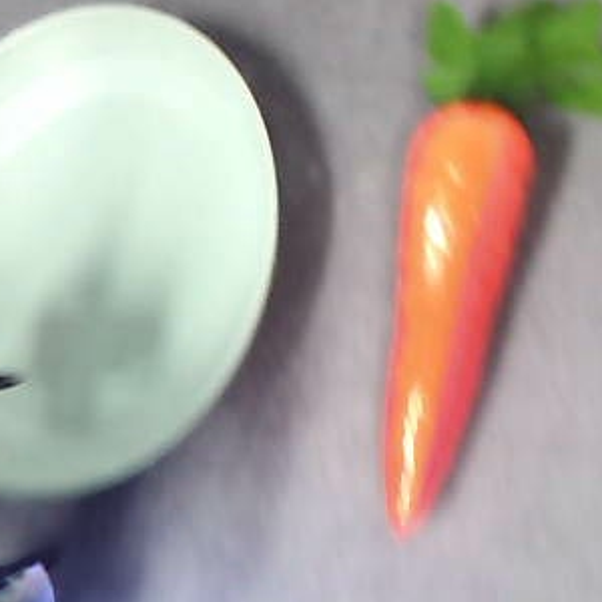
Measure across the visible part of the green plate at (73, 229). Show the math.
Physical size ≈ 20.3 cm
Opposite edges: (72, 9), (72, 494)
Size in pixels = 494 - 9 = 485 px
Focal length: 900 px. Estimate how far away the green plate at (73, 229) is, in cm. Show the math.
Depth = focal length · physical size / size in pixels = 900 · 20.3 / 485 = 37.7 cm
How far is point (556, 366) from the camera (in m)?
0.310
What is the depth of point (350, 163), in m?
0.350
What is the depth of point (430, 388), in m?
0.296
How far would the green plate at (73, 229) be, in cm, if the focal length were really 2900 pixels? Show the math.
Depth = focal length · physical size / size in pixels = 2900 · 20.3 / 485 = 121.4 cm
